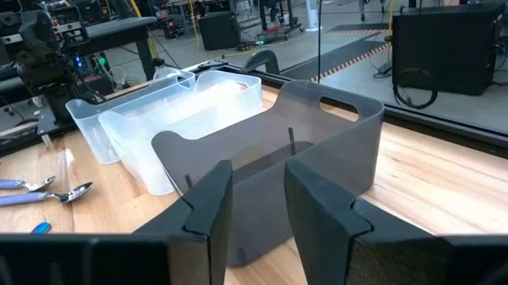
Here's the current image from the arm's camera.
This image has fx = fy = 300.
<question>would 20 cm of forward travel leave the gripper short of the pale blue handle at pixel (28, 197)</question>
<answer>yes</answer>
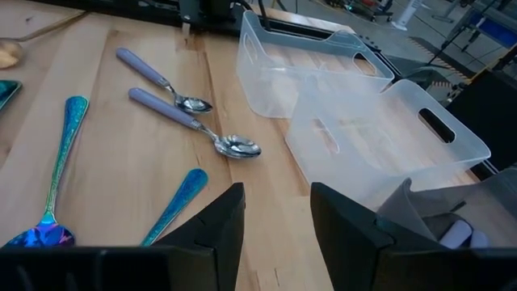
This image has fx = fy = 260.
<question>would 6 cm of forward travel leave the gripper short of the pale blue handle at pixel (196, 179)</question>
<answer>yes</answer>
